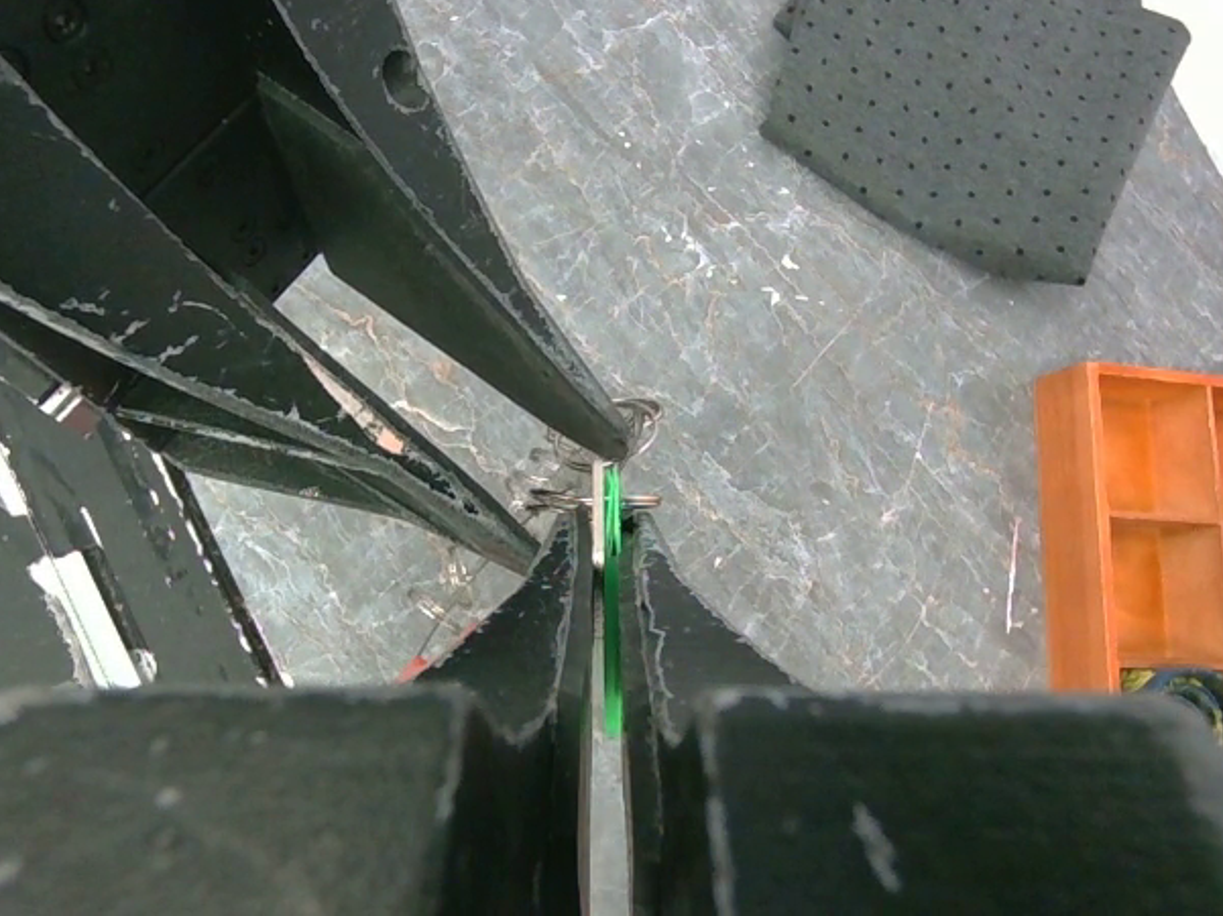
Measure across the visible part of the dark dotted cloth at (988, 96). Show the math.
True size ≈ 23.5 cm
Opposite edges: (789, 10), (1134, 159)
Apparent size = √((1134 - 789)² + (159 - 10)²) = 376 px
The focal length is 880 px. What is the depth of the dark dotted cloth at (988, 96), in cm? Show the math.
Depth = focal length · true size / apparent size = 880 · 23.5 / 376 = 55.0 cm
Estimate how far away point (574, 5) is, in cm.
52.2
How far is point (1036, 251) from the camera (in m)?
0.521
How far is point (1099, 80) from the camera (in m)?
0.564
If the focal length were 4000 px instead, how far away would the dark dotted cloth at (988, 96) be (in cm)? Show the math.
Depth = focal length · true size / apparent size = 4000 · 23.5 / 376 = 250.0 cm
